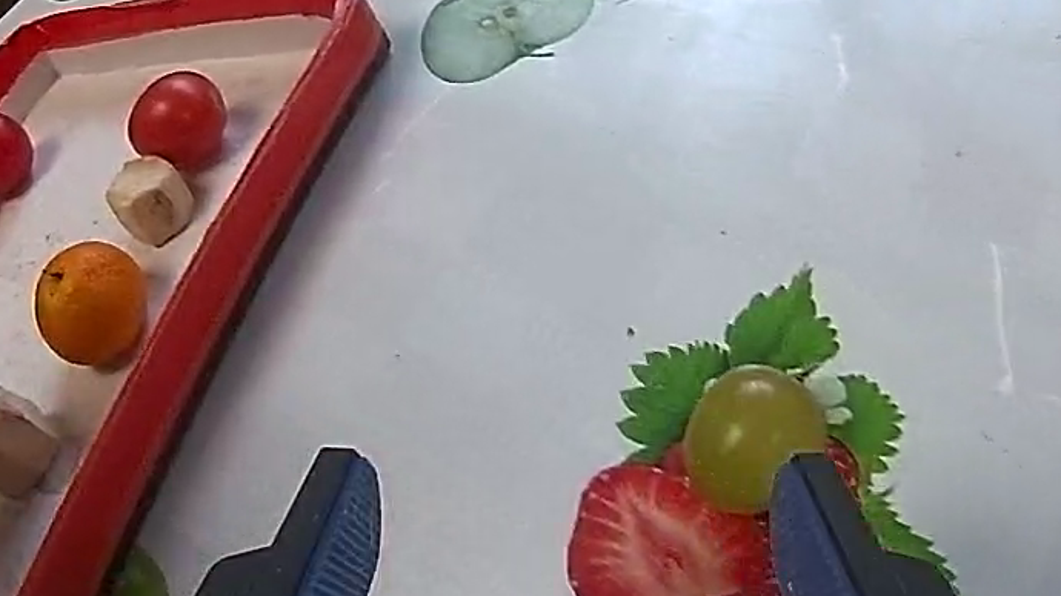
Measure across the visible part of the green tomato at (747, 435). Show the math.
Actual size ≈ 2.7 cm
Edge pixels: (697, 490), (798, 381)
Size in pixels = √((798 - 697)² + (490 - 381)²) = 149 px
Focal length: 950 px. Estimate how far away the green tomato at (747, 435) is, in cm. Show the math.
Depth = focal length × actual size / size in pixels = 950 × 2.7 / 149 = 17.2 cm
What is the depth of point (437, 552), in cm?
19.0
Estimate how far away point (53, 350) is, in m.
0.244
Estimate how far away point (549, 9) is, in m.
0.296
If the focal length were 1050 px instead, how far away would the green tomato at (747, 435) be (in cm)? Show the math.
Depth = focal length × actual size / size in pixels = 1050 × 2.7 / 149 = 19.0 cm
